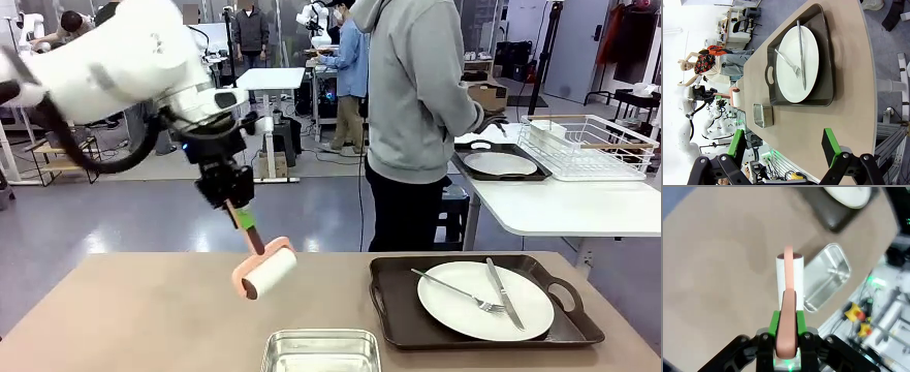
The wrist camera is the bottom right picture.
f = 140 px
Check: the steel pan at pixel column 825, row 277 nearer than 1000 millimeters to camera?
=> yes
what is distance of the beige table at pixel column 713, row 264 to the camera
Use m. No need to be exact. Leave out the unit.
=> 0.32
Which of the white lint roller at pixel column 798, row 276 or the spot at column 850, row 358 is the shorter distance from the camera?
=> spot at column 850, row 358
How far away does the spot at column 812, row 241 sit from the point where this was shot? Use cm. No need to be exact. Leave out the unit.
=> 40
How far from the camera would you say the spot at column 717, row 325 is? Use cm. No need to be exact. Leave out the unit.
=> 36
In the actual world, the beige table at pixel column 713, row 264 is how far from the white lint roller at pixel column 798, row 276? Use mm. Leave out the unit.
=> 231
